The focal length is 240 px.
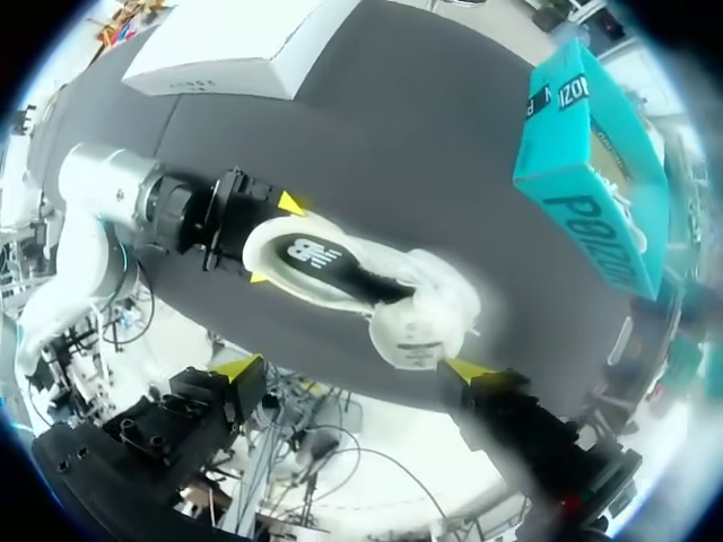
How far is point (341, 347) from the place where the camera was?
1.111 feet

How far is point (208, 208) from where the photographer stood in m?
0.231

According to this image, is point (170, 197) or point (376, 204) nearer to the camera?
point (170, 197)

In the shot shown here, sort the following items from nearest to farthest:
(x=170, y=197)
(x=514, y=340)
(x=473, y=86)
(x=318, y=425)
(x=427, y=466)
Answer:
(x=170, y=197)
(x=473, y=86)
(x=514, y=340)
(x=318, y=425)
(x=427, y=466)

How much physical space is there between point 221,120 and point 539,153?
0.468 m

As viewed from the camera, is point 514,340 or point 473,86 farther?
point 514,340

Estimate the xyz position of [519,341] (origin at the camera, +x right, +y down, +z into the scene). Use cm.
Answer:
(28.9, 11.9, 33.4)

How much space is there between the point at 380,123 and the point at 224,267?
0.282 m

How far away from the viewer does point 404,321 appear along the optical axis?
0.214m

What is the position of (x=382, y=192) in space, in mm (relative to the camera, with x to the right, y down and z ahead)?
(36, -106, 296)

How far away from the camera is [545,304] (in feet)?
1.049

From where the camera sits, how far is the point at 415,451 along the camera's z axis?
1.380m

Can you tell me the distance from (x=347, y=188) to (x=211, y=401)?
0.282 metres

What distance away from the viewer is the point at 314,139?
284mm

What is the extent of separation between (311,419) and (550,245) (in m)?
1.086

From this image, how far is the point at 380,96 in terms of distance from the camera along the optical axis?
0.878 feet

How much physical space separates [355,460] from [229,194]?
1.896m

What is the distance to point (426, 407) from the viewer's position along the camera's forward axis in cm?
36.2

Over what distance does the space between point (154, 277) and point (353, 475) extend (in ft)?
6.756

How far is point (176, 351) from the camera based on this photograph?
4.007ft

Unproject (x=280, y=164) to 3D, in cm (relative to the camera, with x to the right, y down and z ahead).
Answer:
(-10.1, -15.0, 29.1)

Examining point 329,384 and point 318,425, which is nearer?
point 329,384

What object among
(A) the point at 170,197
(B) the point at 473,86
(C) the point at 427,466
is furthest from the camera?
(C) the point at 427,466
